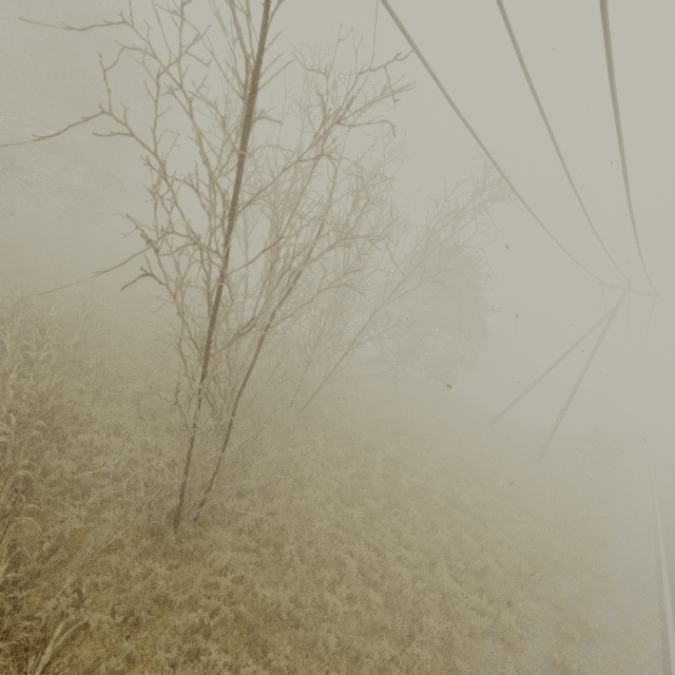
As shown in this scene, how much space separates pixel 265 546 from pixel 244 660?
8.28ft

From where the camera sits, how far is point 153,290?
22.5 meters

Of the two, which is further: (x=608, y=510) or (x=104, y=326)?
(x=608, y=510)

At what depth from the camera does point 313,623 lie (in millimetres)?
6836

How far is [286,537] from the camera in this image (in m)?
8.99

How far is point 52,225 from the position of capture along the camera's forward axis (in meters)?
27.8

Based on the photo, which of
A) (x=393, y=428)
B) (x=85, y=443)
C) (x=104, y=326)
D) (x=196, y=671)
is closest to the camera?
(x=196, y=671)

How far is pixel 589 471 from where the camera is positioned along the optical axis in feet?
78.4

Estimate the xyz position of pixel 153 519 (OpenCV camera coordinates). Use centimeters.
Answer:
(-414, 409, 759)

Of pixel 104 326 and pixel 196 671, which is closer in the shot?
pixel 196 671

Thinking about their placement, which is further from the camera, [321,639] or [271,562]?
[271,562]

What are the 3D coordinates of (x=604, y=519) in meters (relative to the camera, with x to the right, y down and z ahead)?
(13.64, 9.28, 17.22)

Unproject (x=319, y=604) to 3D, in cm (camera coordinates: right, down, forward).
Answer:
(-41, 596, 752)

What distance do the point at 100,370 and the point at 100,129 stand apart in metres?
19.2

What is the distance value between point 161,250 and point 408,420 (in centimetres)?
3143

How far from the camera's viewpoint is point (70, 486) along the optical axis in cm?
747

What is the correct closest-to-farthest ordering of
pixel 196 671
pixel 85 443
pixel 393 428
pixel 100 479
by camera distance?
pixel 196 671 < pixel 100 479 < pixel 85 443 < pixel 393 428

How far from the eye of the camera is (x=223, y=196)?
4344mm

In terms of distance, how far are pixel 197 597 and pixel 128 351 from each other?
10.7 m
